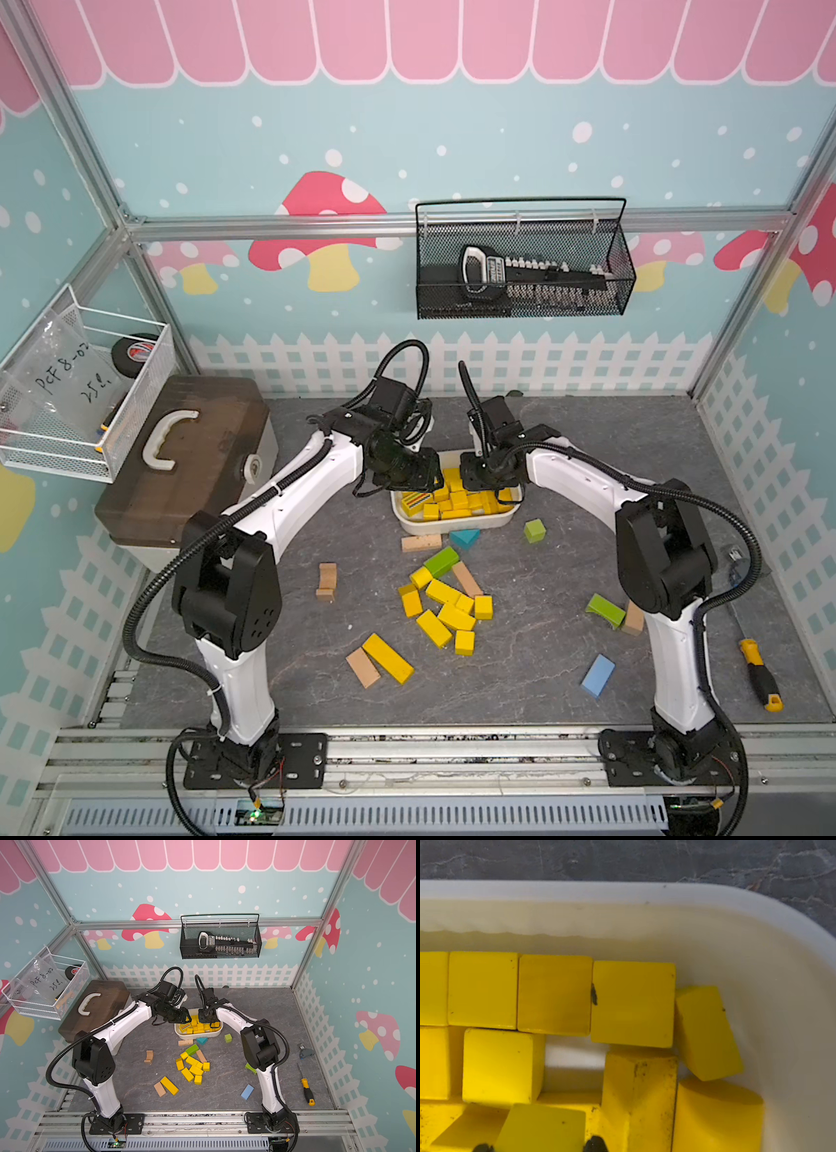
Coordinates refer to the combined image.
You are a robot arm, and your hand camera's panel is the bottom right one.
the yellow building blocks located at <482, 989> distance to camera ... 5.1in.
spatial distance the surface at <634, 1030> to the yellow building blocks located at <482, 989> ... 2.5in.
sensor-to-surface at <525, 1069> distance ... 5.2in.
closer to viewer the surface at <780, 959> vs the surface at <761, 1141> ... The surface at <780, 959>.
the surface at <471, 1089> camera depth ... 5.2in.
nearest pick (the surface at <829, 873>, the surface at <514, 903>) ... The surface at <514, 903>.
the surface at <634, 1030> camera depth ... 5.3in.
